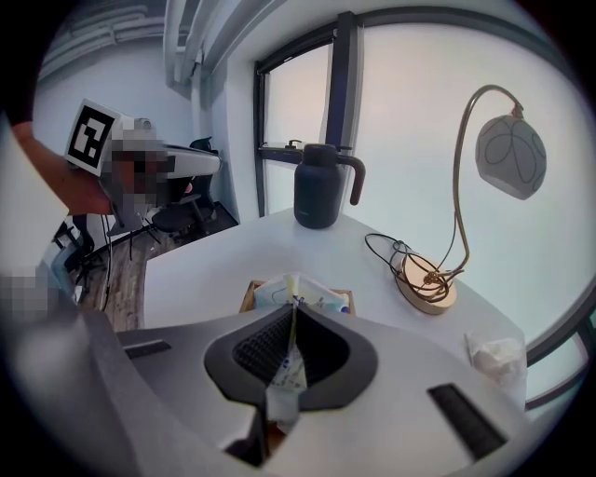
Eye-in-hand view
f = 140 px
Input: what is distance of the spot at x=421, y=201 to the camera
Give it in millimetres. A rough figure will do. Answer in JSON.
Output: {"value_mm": 487}
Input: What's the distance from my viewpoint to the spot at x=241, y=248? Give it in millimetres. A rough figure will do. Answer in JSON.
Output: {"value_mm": 248}
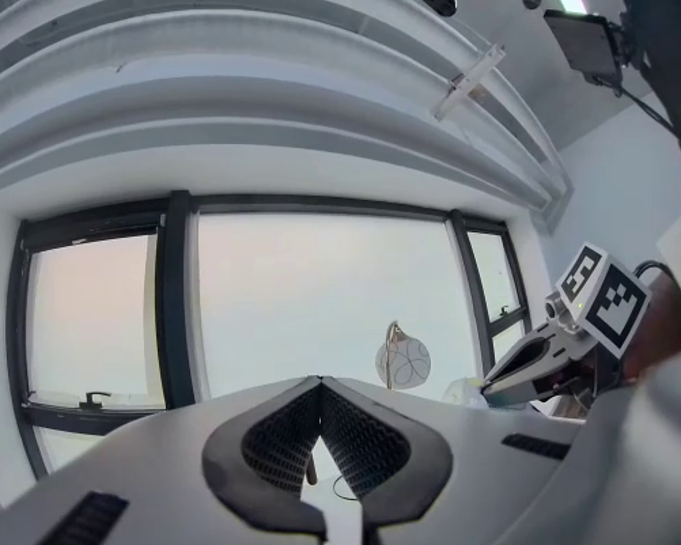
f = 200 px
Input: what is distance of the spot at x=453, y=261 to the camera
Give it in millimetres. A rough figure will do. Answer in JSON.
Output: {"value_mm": 1337}
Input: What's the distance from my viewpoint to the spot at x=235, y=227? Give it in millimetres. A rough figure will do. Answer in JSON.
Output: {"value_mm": 805}
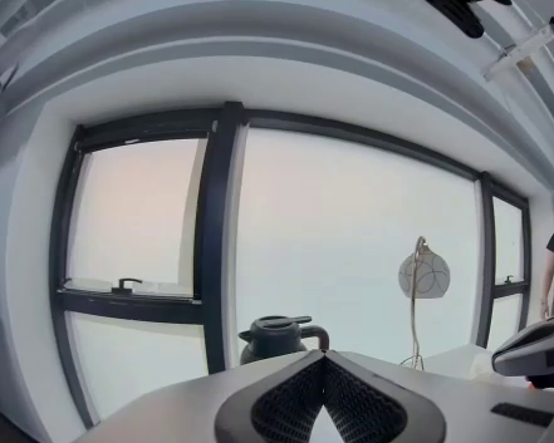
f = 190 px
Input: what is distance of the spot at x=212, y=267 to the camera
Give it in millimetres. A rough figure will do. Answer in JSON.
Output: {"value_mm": 695}
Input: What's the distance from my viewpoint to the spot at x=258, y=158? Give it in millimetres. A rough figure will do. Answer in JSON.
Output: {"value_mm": 870}
